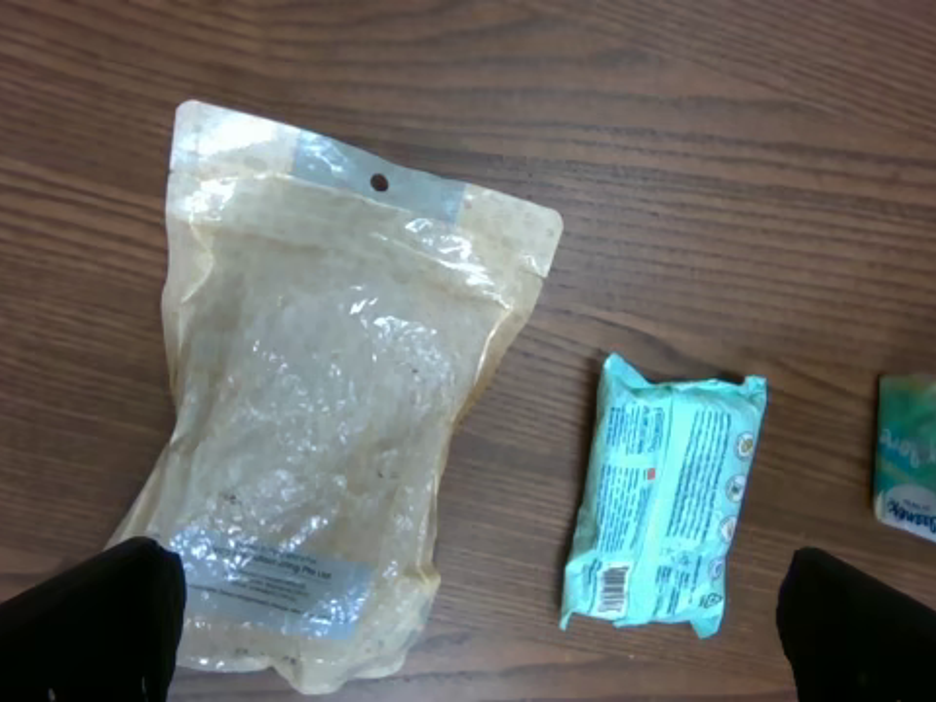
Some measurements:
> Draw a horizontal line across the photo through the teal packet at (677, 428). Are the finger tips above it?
No.
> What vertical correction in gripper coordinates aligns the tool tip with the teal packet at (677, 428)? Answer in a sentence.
Go 78 mm down.
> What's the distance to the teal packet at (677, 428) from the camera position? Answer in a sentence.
It's 275 mm away.
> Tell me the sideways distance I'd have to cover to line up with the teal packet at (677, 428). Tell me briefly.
Something like 89 mm to the right.
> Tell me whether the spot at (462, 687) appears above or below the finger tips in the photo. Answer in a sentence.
In the photo, the spot at (462, 687) is below the finger tips.
